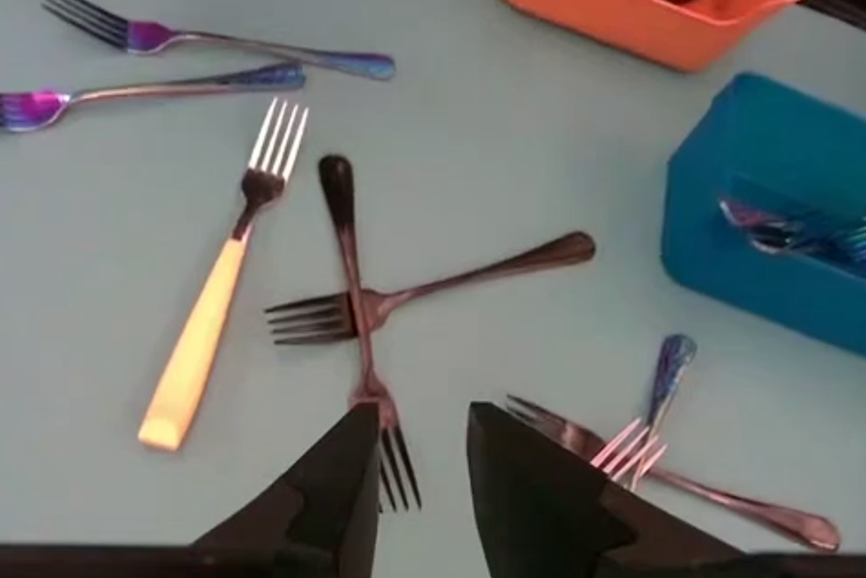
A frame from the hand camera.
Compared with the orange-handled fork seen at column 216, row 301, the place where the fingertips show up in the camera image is lower.
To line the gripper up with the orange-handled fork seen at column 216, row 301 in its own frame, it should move 8.5 centimeters left and 3.4 centimeters down.
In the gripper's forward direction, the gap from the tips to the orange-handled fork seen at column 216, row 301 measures 18.1 centimeters.
